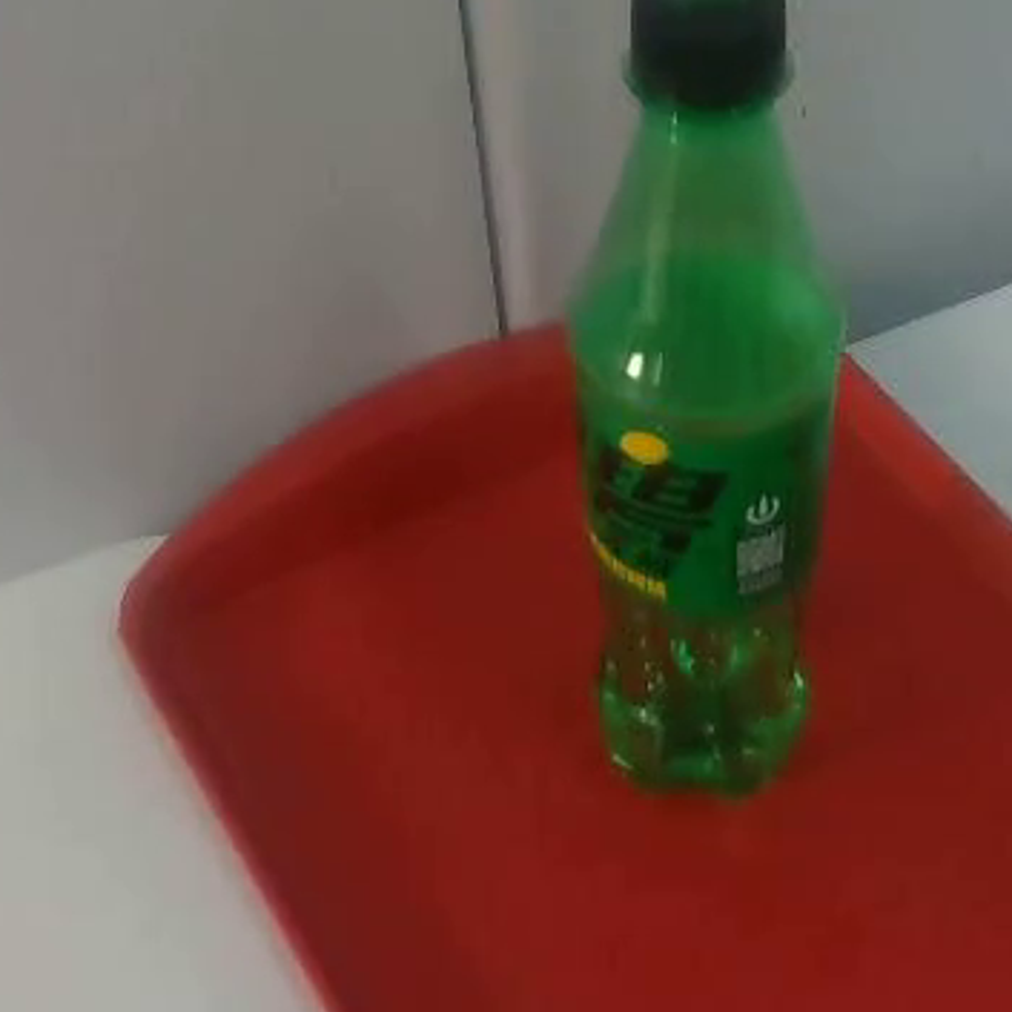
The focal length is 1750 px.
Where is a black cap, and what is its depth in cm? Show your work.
Pixel: (709, 44)
Endpoints: (632, 47), (786, 47)
Apparent size = 786 - 632 = 154 px
Actual size ≈ 2.8 cm
Distance = focal length · actual size / apparent size = 1750 · 2.8 / 154 = 31.8 cm
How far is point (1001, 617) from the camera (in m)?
0.543
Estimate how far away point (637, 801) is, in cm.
50.5
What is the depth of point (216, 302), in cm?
51.4
